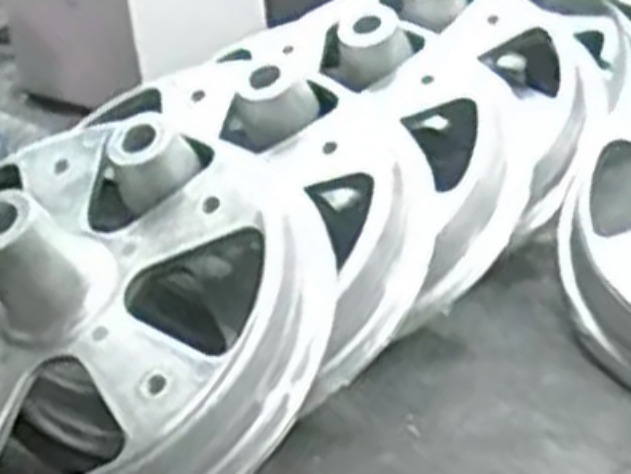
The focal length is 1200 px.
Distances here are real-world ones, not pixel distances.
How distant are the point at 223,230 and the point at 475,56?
0.685 feet

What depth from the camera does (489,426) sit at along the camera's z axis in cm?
49.6

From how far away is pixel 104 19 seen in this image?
75.1 centimetres

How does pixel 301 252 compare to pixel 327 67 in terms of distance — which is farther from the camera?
pixel 327 67

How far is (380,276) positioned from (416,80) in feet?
0.444

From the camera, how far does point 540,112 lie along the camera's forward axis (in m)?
0.596

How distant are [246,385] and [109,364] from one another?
5.6 cm

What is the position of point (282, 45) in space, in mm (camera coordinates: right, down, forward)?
(-17, -102, 637)

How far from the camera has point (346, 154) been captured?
1.745ft

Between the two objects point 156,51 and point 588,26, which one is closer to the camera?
point 588,26

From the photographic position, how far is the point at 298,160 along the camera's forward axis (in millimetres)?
533

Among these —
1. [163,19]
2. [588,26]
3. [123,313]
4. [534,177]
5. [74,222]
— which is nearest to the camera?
[123,313]

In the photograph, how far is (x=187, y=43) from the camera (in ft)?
2.566

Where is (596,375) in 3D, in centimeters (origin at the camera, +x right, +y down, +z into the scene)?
(12.1, 6.0, 51.9)

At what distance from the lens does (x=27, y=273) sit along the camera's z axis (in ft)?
1.514

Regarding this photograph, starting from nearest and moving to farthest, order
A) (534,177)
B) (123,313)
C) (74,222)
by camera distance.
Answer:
1. (123,313)
2. (74,222)
3. (534,177)

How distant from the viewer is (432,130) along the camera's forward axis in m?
0.618

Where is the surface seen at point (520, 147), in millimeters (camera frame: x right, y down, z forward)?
(98, -43, 575)

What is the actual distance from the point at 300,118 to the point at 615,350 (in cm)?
17.4

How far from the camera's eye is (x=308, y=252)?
47.9 cm

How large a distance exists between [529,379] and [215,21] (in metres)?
0.377

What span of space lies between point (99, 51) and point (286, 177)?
0.294 meters

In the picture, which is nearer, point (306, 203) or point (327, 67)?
point (306, 203)
